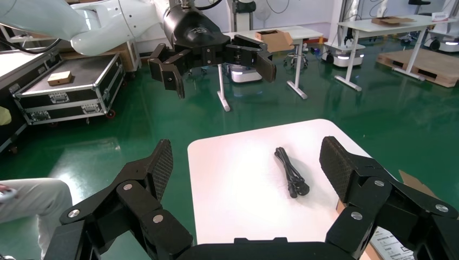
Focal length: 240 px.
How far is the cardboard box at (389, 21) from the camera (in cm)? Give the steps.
True span ~ 49.8 cm
Edges: (371, 21), (414, 21)
Apparent span = 414 - 371 = 43 px
Distance from the camera = focal length * true span / apparent span = 240 * 49.8 / 43 = 278.0 cm
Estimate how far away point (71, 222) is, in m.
0.083
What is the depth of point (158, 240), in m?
0.073
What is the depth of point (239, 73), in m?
3.214
